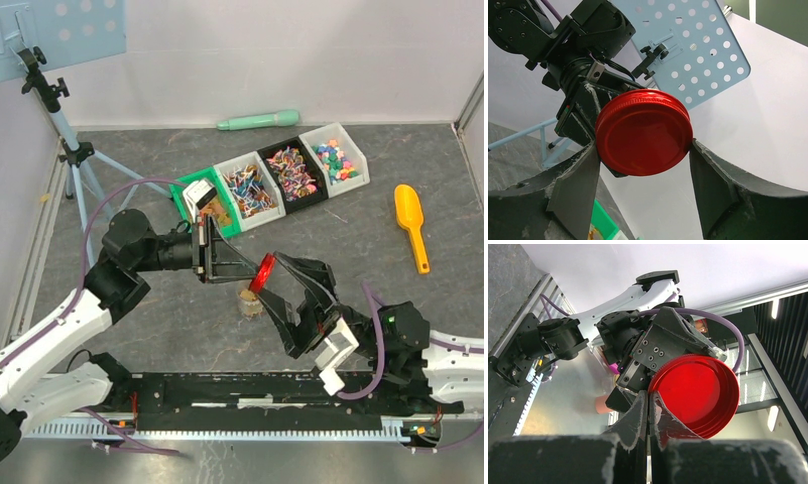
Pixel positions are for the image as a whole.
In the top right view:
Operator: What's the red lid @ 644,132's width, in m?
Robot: Side to side, the width of the red lid @ 644,132 is about 0.062 metres.
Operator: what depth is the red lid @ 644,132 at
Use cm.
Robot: The red lid @ 644,132 appears at a camera distance of 13.2 centimetres.
